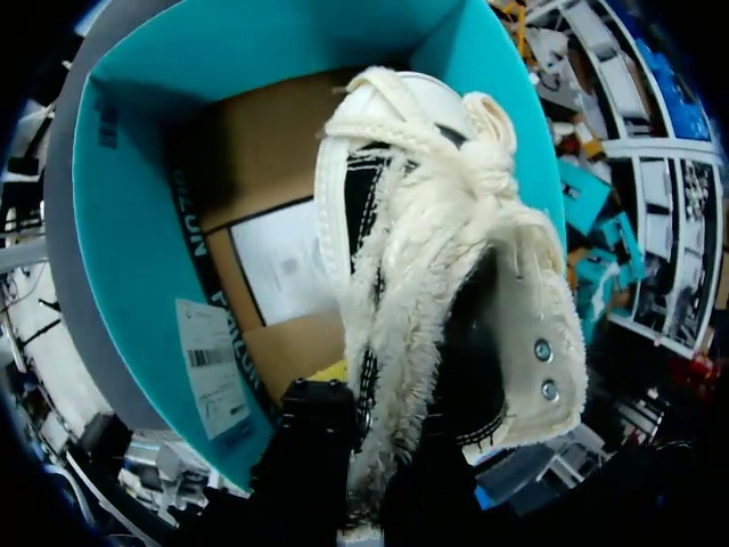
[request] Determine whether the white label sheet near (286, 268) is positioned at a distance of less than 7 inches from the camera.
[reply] no
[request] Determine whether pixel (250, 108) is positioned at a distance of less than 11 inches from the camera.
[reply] yes
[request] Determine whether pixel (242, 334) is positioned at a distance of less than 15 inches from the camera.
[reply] yes
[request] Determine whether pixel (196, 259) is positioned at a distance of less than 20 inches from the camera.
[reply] yes
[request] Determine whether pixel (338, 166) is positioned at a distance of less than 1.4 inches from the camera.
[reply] no
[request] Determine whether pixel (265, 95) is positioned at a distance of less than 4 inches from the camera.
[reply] no
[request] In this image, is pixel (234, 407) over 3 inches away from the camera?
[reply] yes
